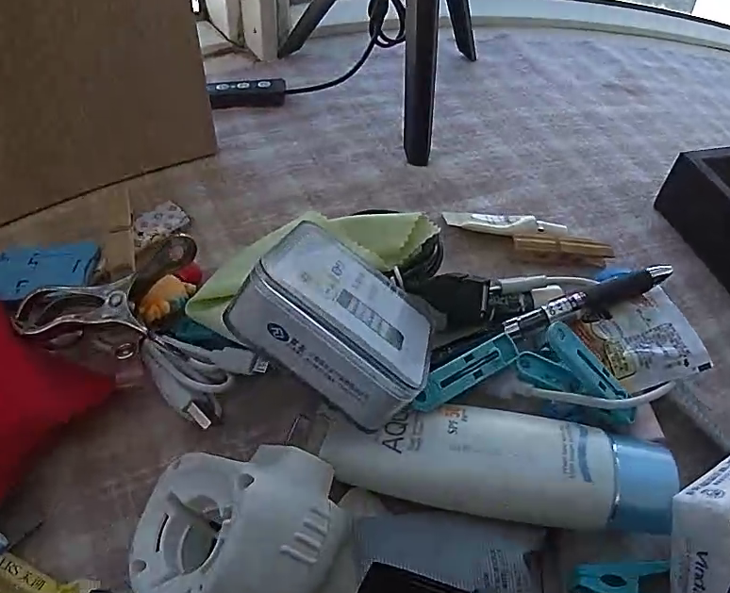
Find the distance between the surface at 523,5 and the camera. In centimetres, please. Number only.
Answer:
52.5
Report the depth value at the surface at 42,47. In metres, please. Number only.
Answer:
0.243
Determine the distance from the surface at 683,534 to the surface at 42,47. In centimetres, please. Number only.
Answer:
34.5
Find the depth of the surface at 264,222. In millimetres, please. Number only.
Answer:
300
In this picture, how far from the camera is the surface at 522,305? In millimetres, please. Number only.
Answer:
255
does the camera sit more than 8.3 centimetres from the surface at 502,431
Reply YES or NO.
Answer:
YES
